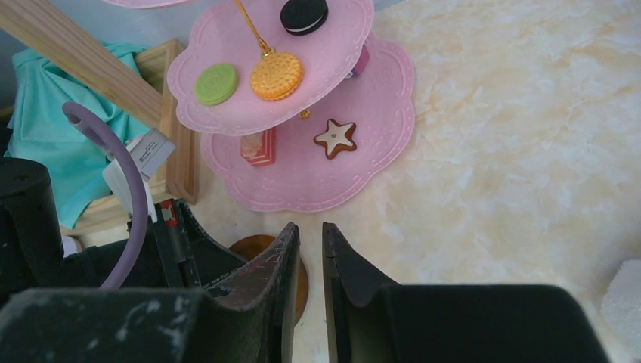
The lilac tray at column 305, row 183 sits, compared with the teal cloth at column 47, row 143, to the right in the photo.
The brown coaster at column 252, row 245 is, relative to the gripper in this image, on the left.
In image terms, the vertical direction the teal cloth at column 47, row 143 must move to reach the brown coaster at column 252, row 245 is down.
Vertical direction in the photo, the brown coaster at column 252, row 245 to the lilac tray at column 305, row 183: up.
